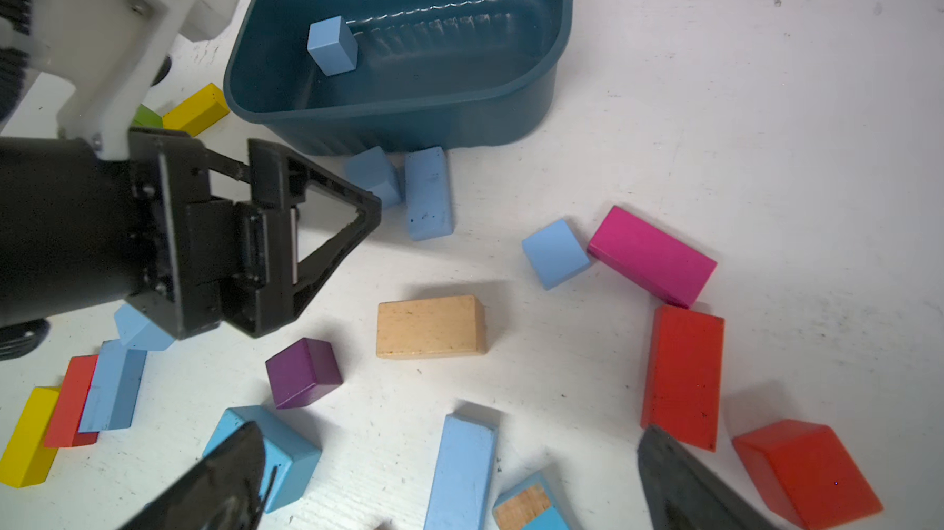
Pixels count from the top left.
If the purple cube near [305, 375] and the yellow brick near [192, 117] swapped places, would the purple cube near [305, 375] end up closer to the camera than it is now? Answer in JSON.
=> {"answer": "no"}
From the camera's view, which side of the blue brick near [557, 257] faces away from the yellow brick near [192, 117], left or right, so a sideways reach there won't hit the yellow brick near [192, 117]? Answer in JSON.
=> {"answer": "right"}
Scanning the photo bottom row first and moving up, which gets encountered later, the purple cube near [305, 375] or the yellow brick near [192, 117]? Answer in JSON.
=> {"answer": "the yellow brick"}
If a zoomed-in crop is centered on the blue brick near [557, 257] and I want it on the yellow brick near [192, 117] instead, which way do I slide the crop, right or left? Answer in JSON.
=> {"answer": "left"}
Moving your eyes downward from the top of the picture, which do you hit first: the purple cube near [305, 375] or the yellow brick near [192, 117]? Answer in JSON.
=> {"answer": "the yellow brick"}
